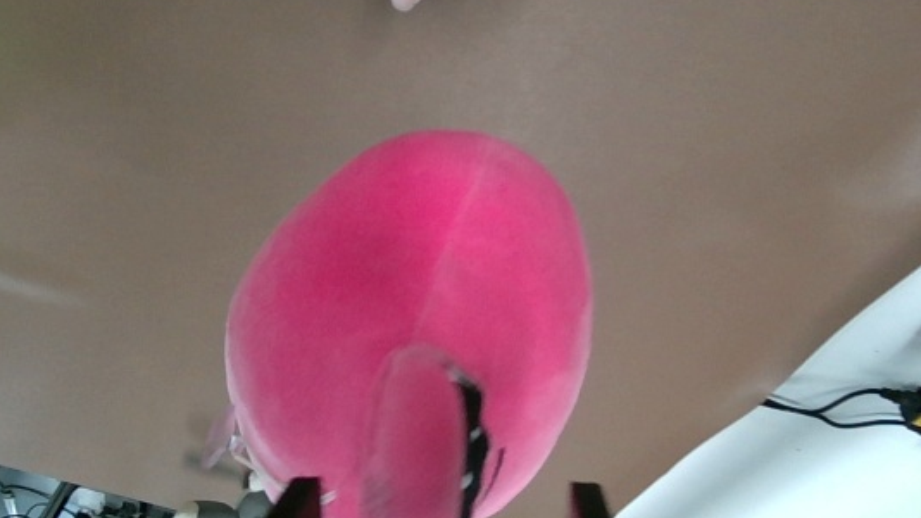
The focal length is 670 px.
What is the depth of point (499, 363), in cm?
19.8
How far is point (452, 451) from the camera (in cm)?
17.3
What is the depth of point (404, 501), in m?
0.169
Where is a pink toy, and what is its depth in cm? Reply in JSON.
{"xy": [409, 316], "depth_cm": 19.2}
